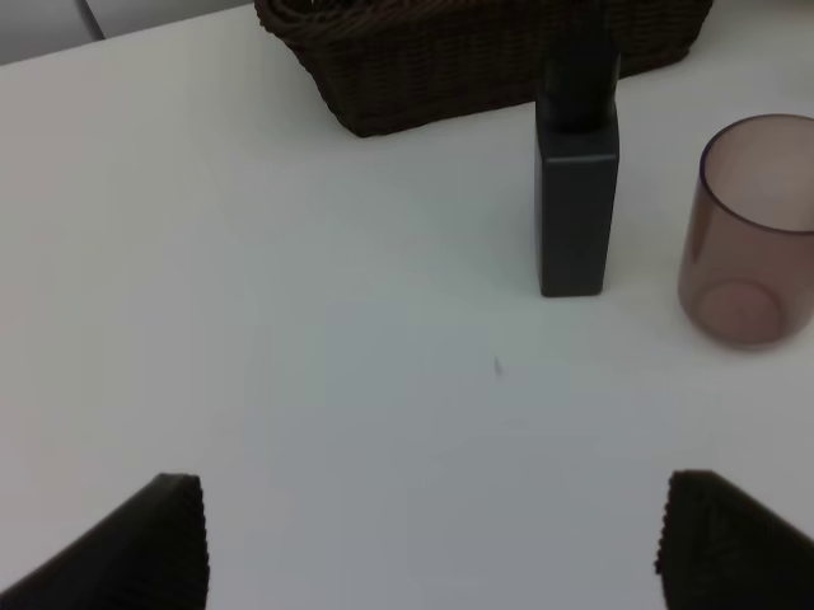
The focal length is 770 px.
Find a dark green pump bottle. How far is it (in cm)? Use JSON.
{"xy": [579, 205], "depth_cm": 36.4}
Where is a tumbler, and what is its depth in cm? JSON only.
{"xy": [751, 234], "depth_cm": 31.5}
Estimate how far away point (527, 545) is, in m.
0.350
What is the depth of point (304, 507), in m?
0.372
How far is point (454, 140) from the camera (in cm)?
50.6
